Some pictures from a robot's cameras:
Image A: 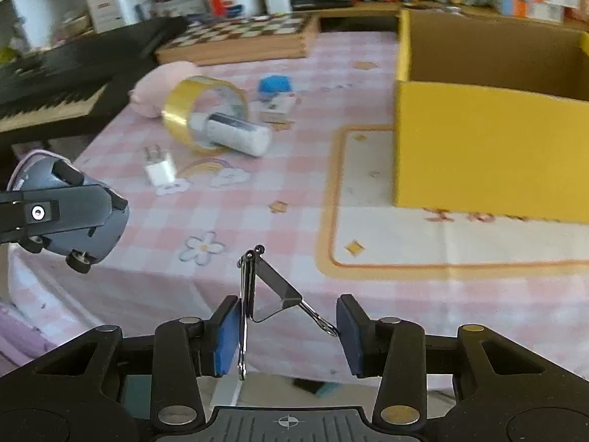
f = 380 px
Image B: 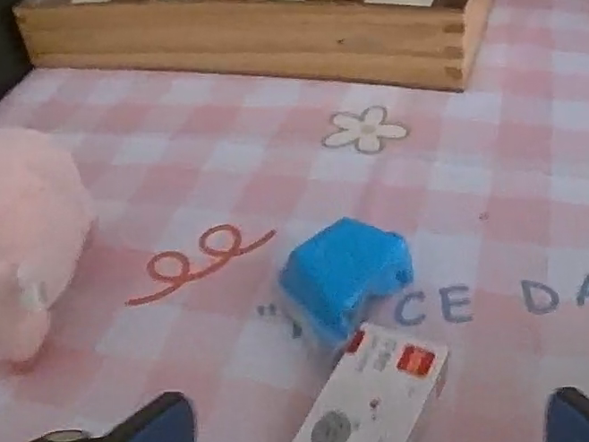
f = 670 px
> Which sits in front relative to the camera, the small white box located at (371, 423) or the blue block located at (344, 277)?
the small white box
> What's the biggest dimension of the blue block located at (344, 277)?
about 4.5 centimetres
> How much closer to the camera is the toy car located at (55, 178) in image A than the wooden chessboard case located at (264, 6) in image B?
18.7 centimetres
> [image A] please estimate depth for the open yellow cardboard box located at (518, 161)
about 25.5 centimetres
